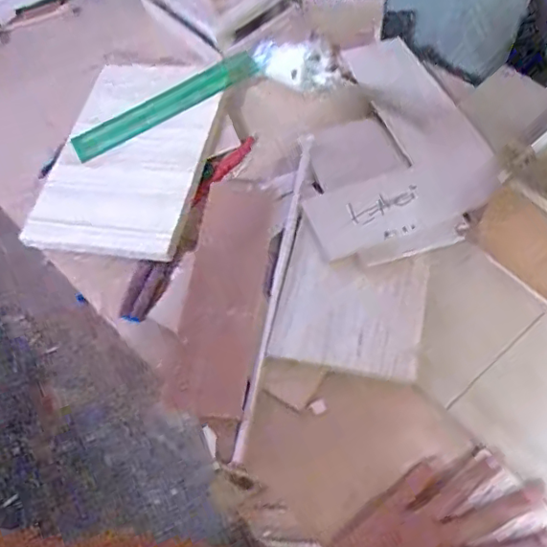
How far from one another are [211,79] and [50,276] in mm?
1311

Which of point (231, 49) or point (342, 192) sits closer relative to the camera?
point (342, 192)

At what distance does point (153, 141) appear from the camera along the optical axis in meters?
0.700

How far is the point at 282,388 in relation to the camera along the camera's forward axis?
0.544 meters

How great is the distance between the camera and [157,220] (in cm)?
62.9

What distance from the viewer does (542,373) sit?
1.732 feet

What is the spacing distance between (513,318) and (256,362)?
0.260 meters

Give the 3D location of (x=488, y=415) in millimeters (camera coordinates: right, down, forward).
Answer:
(200, 132, 515)

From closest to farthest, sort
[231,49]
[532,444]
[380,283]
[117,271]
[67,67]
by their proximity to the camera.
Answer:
[532,444] → [380,283] → [117,271] → [231,49] → [67,67]

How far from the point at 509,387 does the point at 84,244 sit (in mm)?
479

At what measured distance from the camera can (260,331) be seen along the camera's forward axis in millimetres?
566

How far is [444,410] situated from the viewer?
0.521 metres

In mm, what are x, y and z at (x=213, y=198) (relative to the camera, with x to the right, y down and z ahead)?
(-72, -88, 662)

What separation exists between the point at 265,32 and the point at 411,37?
0.993ft

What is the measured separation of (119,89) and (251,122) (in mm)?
193

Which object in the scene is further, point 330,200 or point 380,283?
point 330,200

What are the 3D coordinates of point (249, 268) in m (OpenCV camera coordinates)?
(-0.026, -0.005, 0.603)

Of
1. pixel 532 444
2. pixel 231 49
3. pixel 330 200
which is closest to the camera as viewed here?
pixel 532 444

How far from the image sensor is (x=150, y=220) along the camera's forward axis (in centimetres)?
63.2

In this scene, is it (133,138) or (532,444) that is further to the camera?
(133,138)

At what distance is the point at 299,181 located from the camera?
0.658m

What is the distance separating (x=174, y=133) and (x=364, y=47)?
28.1 cm

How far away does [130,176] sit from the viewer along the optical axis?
0.667m
